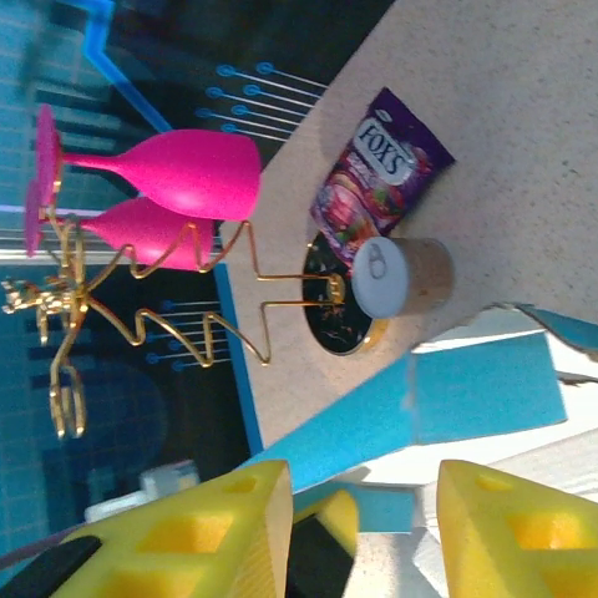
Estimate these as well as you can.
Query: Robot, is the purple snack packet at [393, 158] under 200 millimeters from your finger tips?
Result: No
